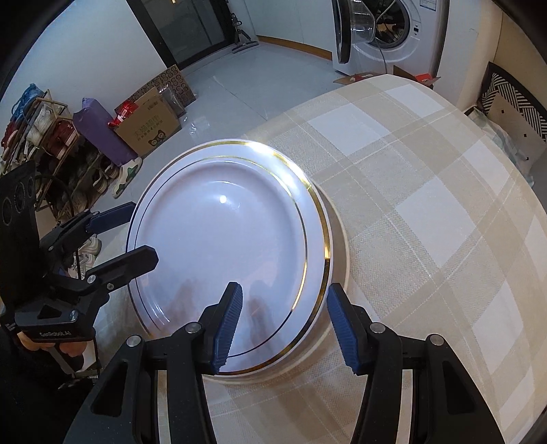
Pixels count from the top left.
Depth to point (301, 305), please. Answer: I'd estimate 9.7 centimetres.
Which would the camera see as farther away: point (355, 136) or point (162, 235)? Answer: My answer is point (355, 136).
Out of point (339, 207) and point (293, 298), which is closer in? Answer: It's point (293, 298).
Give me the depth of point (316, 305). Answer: The depth is 9.6 centimetres.
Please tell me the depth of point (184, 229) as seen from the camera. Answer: Roughly 13.4 centimetres from the viewpoint.
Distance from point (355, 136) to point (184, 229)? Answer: The distance is about 18.4 centimetres.
